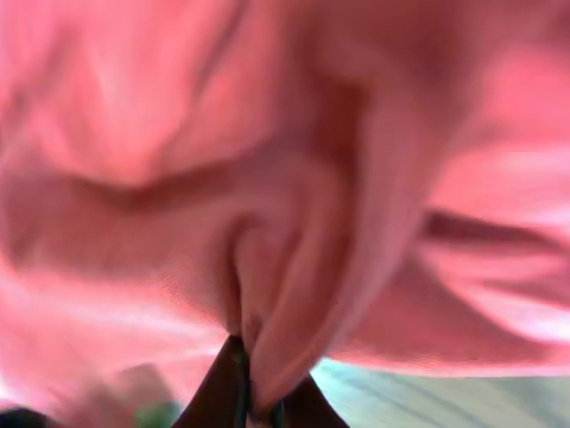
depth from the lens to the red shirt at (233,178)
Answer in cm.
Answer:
Around 14.1 cm
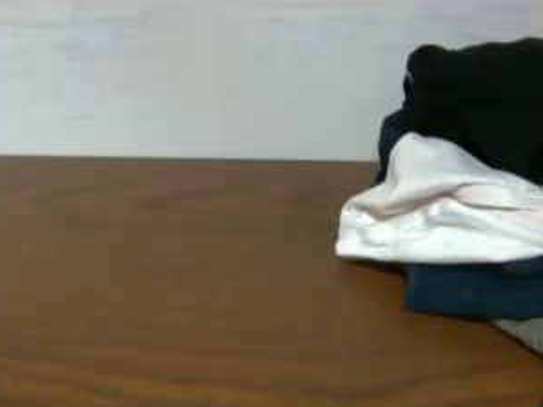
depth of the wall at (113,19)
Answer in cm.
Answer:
Around 57.3 cm
